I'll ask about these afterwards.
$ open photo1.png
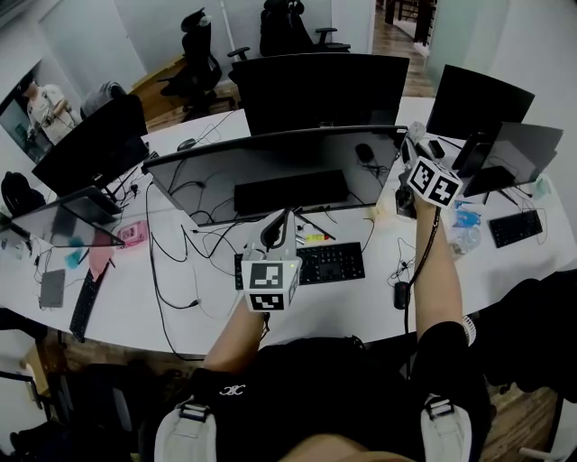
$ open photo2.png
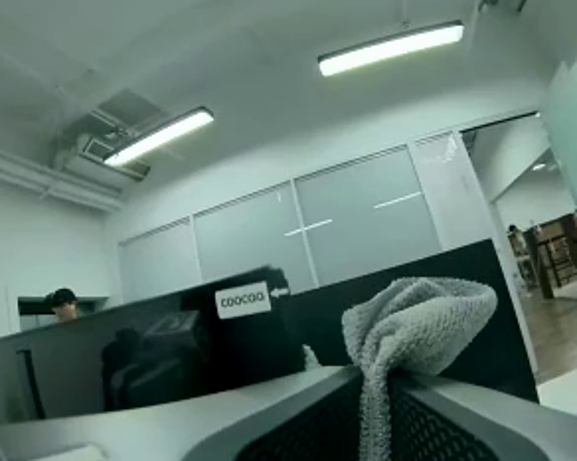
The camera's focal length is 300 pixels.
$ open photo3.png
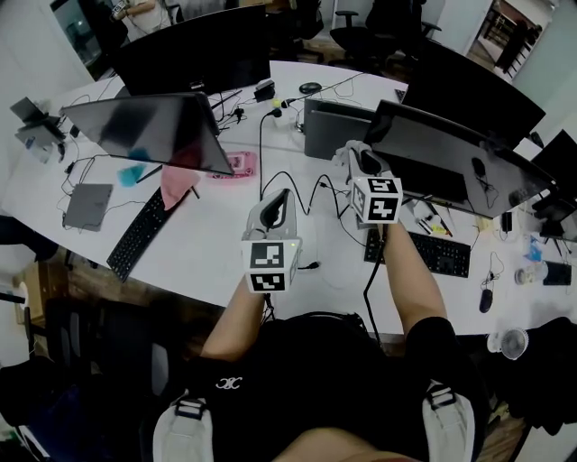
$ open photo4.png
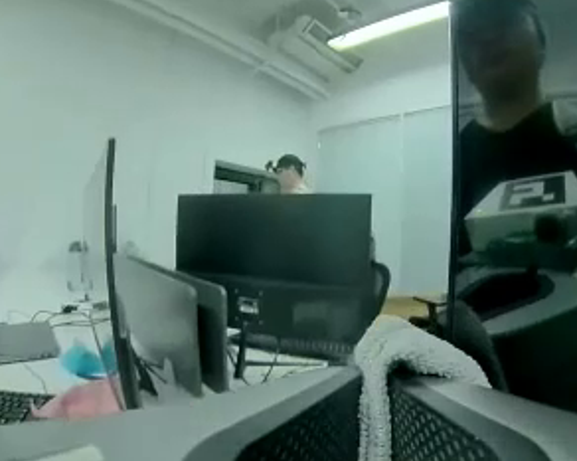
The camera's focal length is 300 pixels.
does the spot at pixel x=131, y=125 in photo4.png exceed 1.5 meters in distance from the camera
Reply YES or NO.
YES
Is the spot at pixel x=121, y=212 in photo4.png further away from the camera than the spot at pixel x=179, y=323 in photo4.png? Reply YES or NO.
YES
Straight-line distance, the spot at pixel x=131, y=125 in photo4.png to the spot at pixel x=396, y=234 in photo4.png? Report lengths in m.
around 2.58 meters
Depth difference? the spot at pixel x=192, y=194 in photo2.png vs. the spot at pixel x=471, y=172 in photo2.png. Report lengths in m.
around 1.05 meters
